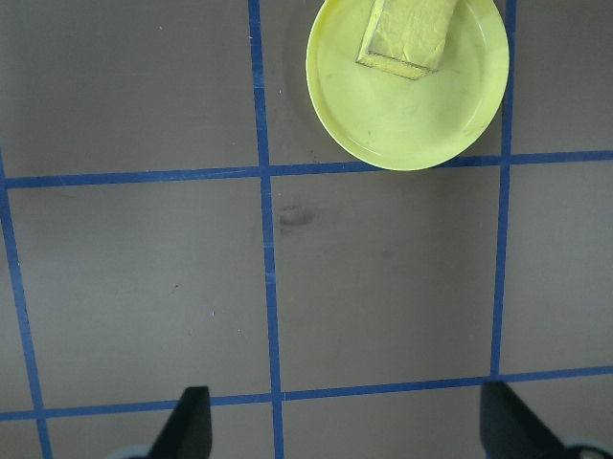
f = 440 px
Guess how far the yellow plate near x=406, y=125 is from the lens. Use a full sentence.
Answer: The yellow plate near x=406, y=125 is at a depth of 0.421 m.
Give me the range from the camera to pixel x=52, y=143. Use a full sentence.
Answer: The distance between the lens and pixel x=52, y=143 is 0.404 m.
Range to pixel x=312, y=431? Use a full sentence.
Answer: In this image, the depth of pixel x=312, y=431 is roughly 0.484 m.
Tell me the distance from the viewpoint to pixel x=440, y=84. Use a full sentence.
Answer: The distance from the camera to pixel x=440, y=84 comes out to 0.417 m.
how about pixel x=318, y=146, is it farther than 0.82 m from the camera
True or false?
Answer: False
